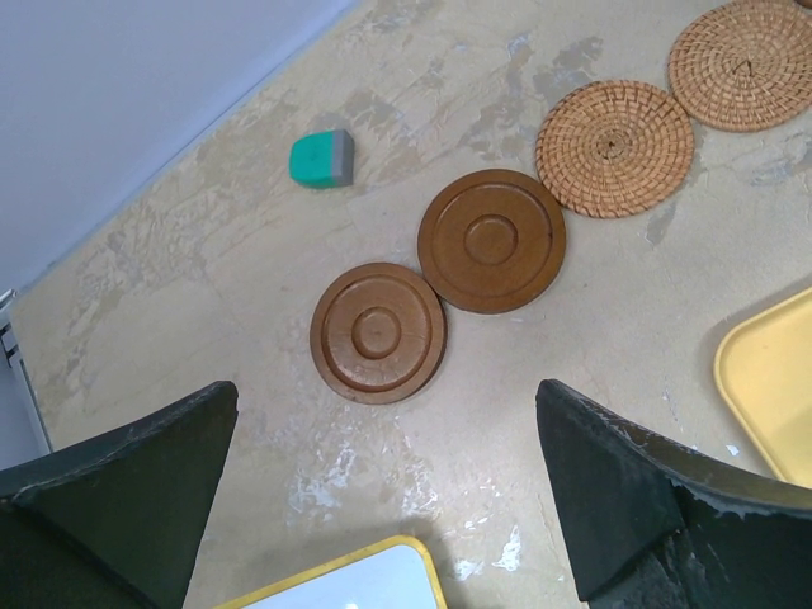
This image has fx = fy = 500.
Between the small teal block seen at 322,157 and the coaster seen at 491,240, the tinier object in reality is the small teal block.
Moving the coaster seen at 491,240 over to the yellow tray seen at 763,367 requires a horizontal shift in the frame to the right.
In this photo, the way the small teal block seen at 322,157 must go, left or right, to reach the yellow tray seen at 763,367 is right.
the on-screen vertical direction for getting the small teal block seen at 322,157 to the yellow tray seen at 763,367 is down
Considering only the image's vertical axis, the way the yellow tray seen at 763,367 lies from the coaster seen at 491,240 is down.
